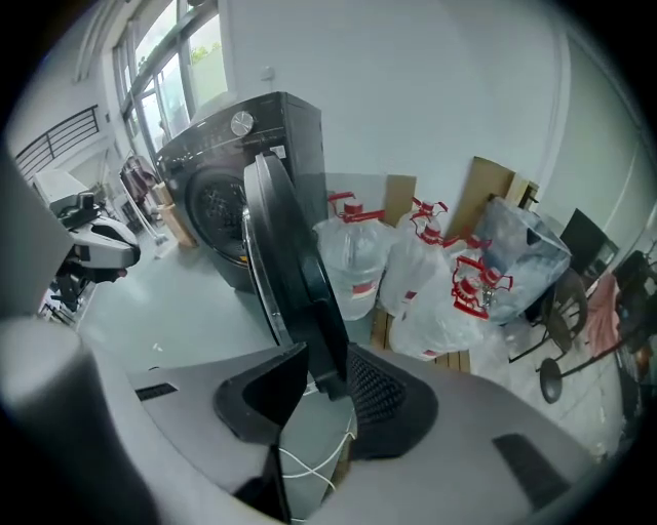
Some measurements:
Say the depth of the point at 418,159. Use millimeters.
~807 mm
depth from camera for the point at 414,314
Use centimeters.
~50.3 cm
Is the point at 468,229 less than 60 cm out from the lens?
no
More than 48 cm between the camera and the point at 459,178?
yes
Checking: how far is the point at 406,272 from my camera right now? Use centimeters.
~60.3 cm
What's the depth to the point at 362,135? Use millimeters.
~809 mm
